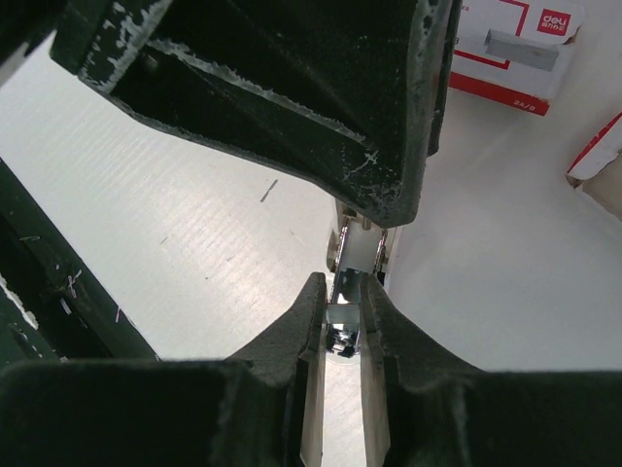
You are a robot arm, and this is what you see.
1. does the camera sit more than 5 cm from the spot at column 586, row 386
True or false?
False.
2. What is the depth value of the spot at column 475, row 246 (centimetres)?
16.6 cm.
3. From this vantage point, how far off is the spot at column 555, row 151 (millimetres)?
156 mm.
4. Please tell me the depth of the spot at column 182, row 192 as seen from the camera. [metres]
0.200 m.
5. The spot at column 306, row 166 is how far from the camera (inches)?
4.1 in.
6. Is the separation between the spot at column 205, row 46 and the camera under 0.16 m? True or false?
True.
